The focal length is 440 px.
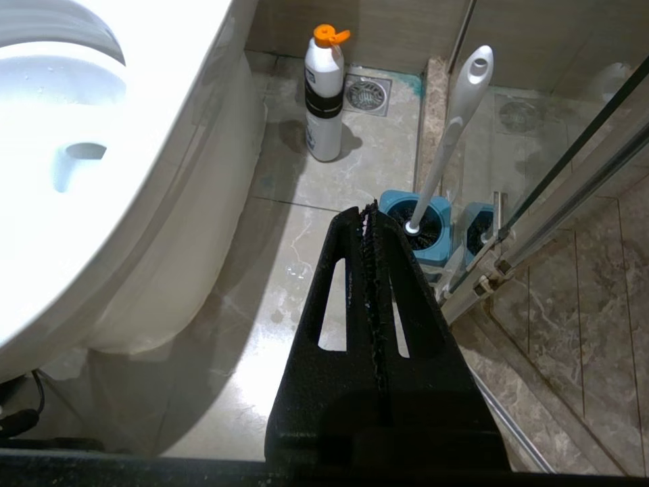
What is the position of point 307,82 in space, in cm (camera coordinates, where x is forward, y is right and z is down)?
(69.6, -2.7, -25.7)

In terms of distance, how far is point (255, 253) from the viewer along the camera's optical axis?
77.9 centimetres

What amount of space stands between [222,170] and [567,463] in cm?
65.4

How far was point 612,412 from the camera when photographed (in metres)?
0.633

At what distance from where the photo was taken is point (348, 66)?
97.4 cm

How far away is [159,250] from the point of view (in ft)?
1.586

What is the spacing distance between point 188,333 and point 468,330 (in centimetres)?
45.5

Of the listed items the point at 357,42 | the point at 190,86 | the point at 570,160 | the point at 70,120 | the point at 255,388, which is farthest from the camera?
the point at 357,42

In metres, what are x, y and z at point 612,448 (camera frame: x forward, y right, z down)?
(0.610, 0.404, 0.288)

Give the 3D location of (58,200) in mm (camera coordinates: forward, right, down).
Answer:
(557, -344, -56)

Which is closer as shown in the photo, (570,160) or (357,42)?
(570,160)

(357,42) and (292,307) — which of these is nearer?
(292,307)

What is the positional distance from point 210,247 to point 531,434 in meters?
0.560

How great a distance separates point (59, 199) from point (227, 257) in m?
0.287

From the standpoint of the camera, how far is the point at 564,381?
0.660 m

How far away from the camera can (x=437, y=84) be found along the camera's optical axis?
87.3 centimetres

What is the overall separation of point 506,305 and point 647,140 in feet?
1.719

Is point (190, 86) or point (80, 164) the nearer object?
point (190, 86)

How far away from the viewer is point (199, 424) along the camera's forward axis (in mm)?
667

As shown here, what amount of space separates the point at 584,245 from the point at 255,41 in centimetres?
78.1

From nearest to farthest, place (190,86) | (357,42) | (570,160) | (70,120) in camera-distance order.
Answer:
(570,160), (190,86), (70,120), (357,42)

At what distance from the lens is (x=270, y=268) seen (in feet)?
2.514

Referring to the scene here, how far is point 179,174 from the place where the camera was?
425 millimetres
